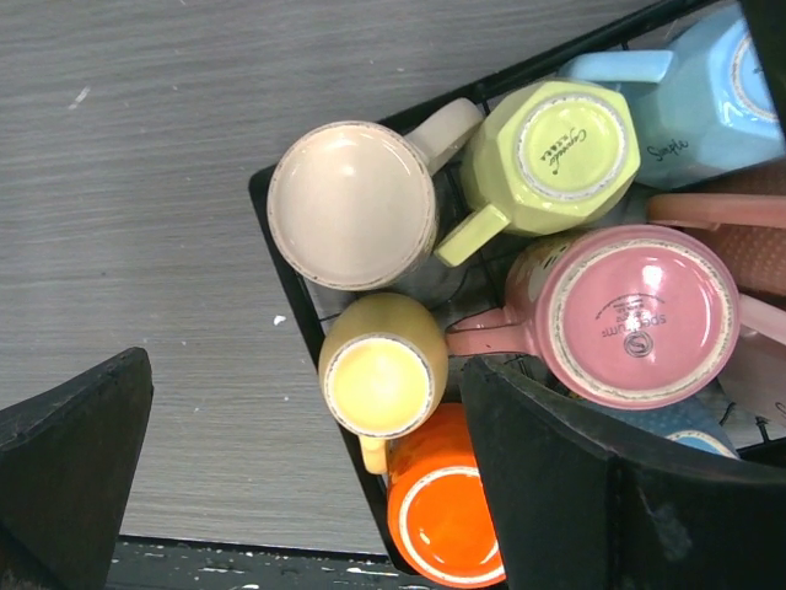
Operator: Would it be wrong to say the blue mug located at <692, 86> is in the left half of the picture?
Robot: Yes
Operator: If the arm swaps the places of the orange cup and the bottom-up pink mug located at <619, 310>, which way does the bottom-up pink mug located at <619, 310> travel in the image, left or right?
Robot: Left
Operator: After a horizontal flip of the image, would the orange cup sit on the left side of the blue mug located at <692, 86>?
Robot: No
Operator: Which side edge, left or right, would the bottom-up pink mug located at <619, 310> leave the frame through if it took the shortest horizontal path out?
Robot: Right
